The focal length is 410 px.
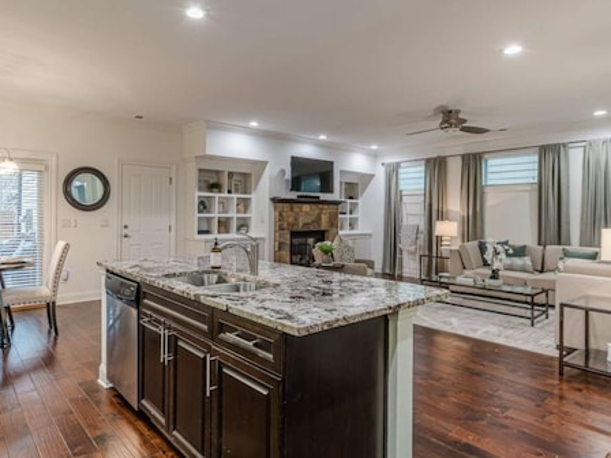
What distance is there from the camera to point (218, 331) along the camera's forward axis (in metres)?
1.80

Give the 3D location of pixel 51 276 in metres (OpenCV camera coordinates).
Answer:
(-2.72, 0.50, 4.09)

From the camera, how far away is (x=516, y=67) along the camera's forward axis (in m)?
3.99

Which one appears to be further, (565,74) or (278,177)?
(278,177)

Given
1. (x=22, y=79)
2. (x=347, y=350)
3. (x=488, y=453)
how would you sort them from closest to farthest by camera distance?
1. (x=347, y=350)
2. (x=488, y=453)
3. (x=22, y=79)

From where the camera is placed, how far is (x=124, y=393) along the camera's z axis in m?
2.63

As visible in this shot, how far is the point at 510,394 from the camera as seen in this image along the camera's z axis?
314 cm

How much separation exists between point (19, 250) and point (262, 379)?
4.99 meters

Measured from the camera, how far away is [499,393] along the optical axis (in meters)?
3.15

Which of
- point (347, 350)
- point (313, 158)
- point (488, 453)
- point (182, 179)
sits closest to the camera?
point (347, 350)

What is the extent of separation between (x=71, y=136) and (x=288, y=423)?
5351 millimetres

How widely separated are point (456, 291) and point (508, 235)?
2050 mm

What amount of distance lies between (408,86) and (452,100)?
89 centimetres

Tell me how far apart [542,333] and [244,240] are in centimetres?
402

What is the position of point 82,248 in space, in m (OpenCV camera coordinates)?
(-3.19, 0.28, 5.49)

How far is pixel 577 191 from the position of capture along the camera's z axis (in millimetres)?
6728

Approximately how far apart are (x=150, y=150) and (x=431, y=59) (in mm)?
4316

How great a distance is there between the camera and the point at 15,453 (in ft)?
6.80

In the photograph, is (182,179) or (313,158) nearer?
(182,179)

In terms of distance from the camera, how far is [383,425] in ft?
6.24

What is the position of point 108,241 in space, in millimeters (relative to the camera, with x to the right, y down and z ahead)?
(-2936, 192, 5759)

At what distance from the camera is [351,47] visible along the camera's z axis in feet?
11.1
